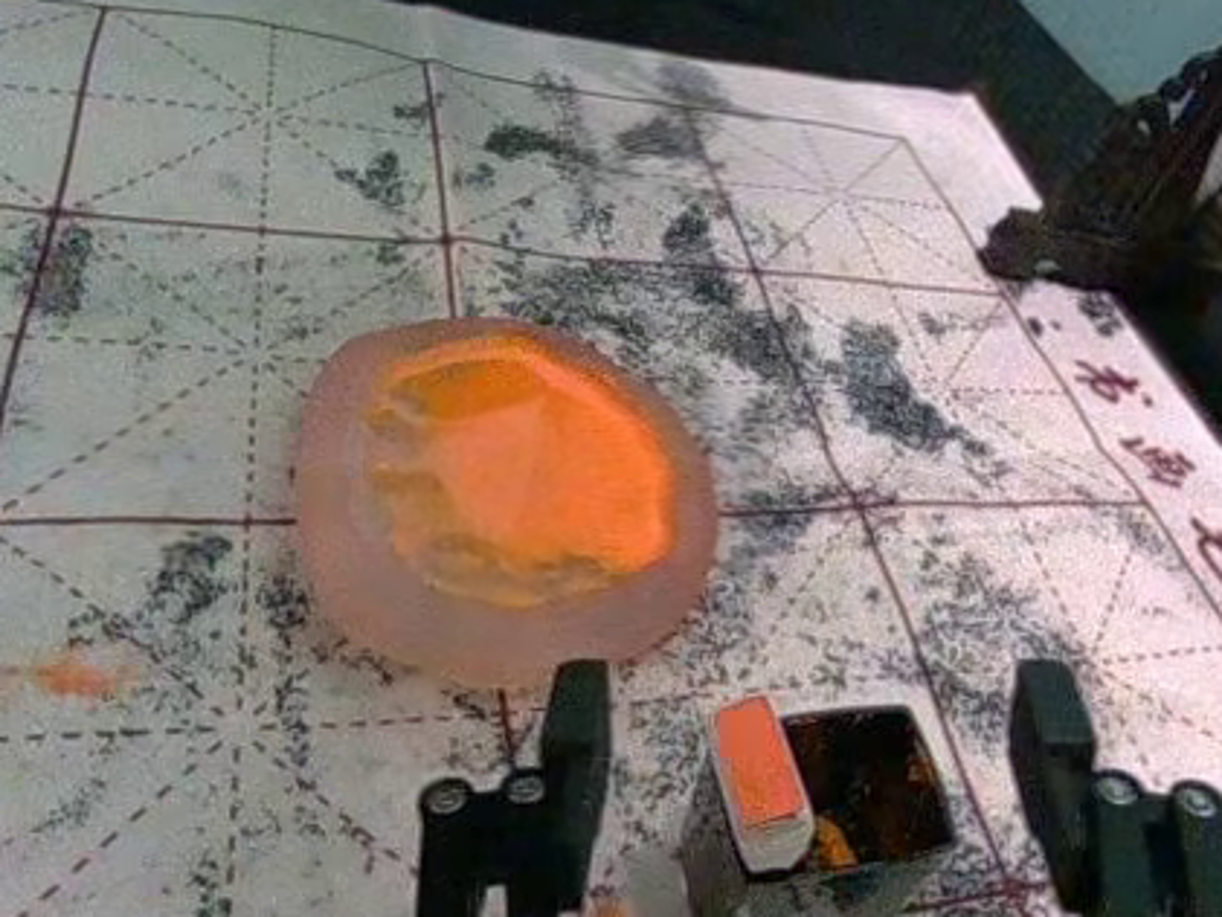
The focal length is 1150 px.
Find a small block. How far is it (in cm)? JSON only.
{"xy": [761, 779], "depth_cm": 17.4}
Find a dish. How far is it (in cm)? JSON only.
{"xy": [346, 558], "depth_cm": 23.1}
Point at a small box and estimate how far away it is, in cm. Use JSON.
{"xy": [840, 901], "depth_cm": 19.1}
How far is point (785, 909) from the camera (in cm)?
18.8
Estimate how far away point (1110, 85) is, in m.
0.596
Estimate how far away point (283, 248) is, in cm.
30.9
